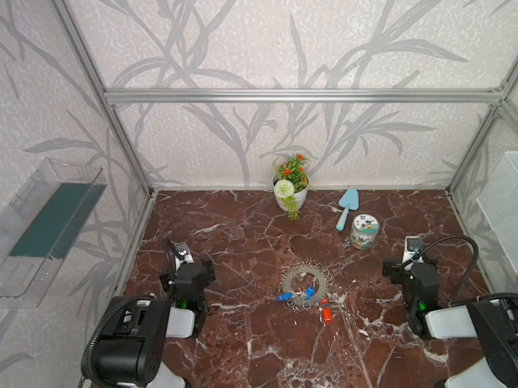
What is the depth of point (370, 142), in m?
1.143
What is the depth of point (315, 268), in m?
1.015
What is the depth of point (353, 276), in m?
1.001
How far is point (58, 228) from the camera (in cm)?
64.5
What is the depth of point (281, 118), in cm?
105.8
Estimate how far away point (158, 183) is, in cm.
126.0
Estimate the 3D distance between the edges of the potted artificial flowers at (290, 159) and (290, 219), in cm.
20.5
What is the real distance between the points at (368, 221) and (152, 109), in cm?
77.9
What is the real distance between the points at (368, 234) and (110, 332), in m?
0.755
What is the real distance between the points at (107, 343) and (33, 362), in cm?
43.7
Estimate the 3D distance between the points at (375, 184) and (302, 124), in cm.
41.3
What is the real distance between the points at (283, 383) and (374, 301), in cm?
34.7
